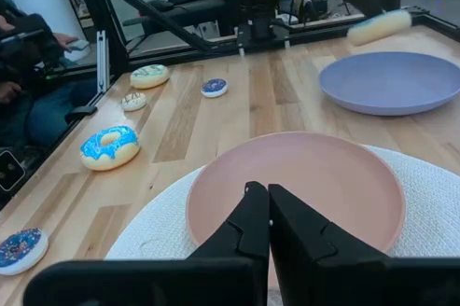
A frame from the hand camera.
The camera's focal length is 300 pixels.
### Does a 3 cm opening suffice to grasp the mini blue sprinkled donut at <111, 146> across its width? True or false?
False

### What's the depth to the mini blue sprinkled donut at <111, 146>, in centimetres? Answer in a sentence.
I'd estimate 40.6 cm.

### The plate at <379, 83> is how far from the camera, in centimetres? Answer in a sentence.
I'd estimate 47.4 cm.

